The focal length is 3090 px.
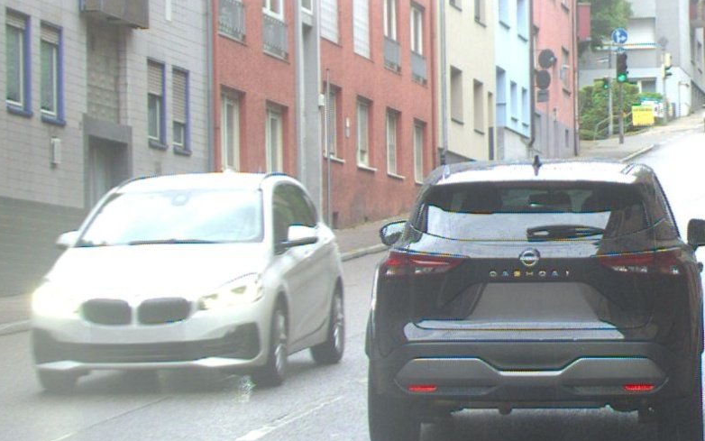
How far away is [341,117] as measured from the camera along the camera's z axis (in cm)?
6008

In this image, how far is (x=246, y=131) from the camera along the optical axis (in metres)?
51.6

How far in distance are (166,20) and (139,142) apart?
1.85 meters

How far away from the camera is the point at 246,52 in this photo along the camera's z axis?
51779 millimetres

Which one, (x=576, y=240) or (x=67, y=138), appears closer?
(x=576, y=240)

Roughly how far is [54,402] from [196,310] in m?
1.47

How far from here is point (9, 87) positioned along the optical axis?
3896 centimetres

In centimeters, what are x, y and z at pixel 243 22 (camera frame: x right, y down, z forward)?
(-180, -328, 5164)

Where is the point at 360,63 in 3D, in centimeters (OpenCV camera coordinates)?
(15, -310, 6168)

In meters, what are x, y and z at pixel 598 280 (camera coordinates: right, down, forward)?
(1.23, 0.30, 15.53)

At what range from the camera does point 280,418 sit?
770 inches

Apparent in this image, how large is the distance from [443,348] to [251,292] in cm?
679

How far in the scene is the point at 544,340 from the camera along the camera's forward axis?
15716 mm

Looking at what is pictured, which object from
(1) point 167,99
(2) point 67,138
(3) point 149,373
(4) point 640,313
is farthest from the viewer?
(1) point 167,99

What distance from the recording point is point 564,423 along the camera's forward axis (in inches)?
619

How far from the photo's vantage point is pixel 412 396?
51.8 ft

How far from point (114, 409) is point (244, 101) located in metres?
31.3

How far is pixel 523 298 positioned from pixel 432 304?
469mm

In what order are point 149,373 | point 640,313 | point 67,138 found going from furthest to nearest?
point 67,138 > point 149,373 > point 640,313

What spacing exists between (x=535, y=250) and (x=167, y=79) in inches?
1243

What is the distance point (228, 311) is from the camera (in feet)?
73.3

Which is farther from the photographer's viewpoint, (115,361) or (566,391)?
(115,361)

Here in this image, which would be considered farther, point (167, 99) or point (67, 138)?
point (167, 99)
